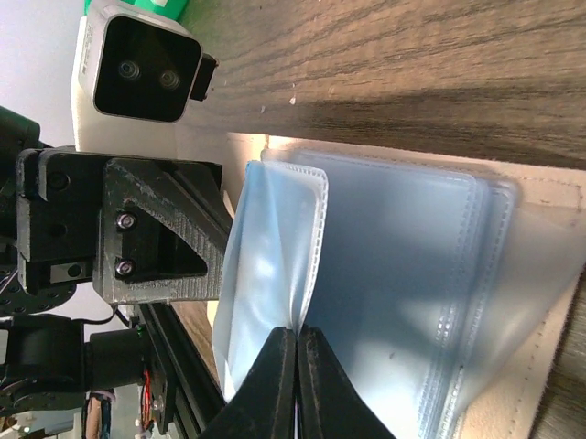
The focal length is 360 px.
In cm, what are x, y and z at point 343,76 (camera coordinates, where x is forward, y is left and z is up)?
(15.0, -2.2, 6.1)

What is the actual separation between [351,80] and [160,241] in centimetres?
11.1

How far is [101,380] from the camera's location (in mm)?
379

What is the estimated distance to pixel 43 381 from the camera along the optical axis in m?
0.336

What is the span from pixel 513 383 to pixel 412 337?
0.027 m

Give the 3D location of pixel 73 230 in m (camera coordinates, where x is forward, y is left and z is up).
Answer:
(0.156, 0.096, -0.005)

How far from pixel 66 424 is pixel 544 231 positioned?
1535 millimetres

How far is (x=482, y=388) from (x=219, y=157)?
0.725 ft

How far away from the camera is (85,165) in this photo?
0.148 metres

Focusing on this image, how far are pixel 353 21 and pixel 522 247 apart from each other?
110mm

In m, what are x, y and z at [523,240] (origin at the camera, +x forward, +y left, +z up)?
(0.088, -0.057, -0.005)

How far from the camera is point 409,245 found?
0.344 feet

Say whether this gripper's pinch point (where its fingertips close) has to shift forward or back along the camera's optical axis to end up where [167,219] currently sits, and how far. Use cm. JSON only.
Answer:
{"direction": "forward", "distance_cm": 4.5}

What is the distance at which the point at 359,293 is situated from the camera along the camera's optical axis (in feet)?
0.375

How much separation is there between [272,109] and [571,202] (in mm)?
153

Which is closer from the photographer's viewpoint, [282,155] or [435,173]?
[435,173]

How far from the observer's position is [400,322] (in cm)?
10.7

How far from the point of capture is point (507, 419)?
0.300ft

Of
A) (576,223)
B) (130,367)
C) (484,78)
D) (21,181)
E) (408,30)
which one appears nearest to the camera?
(576,223)

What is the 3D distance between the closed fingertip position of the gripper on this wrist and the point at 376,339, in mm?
30

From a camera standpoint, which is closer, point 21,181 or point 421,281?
point 421,281

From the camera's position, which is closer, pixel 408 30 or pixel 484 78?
pixel 484 78

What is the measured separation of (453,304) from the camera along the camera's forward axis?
0.321 ft

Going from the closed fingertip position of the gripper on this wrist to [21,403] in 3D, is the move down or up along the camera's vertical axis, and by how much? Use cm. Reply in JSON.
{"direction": "down", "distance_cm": 13.7}

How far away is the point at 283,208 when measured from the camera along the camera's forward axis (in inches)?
4.03

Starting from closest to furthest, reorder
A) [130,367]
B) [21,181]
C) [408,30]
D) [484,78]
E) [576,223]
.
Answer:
[576,223], [484,78], [408,30], [21,181], [130,367]

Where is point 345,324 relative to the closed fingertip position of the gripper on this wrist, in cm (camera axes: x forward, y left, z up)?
(2.1, -1.6, 0.0)
